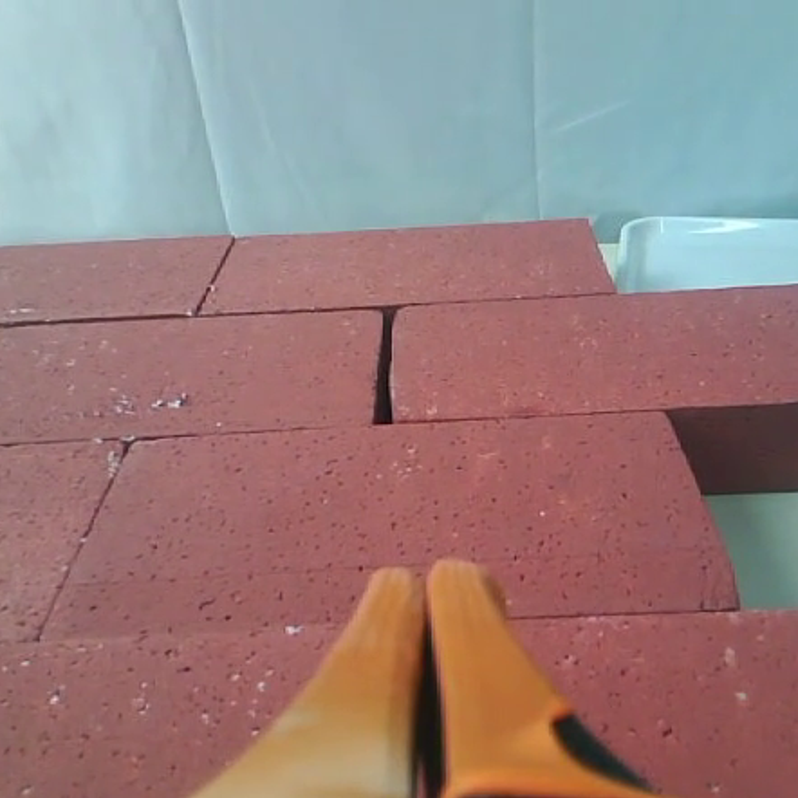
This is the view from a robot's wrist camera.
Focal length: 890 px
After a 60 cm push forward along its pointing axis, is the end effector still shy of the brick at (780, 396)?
nope
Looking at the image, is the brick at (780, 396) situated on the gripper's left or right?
Right!
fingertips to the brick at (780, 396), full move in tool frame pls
Right: 15.8 cm, then down: 6.7 cm, then forward: 26.9 cm
